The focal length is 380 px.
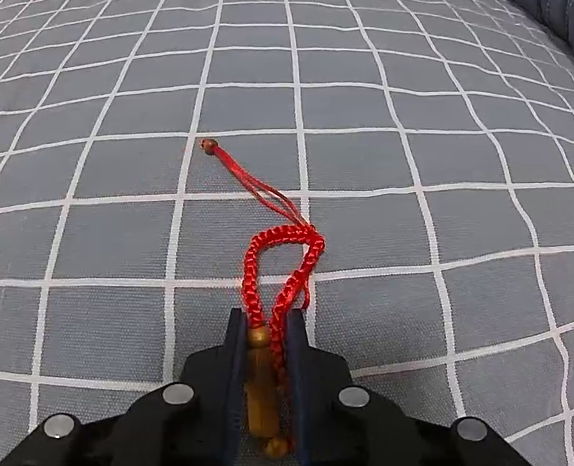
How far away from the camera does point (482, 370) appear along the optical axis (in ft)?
0.395

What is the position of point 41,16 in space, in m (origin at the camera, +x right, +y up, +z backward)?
(-0.210, 0.188, -0.242)

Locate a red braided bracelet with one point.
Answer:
(282,284)

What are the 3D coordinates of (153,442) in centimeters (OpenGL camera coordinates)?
(-2.3, -3.6, -5.6)

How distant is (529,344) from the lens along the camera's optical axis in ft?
0.406

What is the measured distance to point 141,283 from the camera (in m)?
0.129

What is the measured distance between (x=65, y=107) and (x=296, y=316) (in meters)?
0.168

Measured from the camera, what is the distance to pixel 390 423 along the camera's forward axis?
0.064m

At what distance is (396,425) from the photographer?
0.206 feet

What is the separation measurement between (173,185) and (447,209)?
0.377ft

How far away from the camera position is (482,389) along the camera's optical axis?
11.7 centimetres

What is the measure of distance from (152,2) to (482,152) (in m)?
0.260

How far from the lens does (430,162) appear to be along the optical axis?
0.548 ft

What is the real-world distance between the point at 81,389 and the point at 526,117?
261mm

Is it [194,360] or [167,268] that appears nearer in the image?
[194,360]

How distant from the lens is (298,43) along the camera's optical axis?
0.217m

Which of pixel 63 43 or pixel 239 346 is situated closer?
pixel 239 346

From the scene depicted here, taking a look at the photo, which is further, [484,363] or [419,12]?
[419,12]
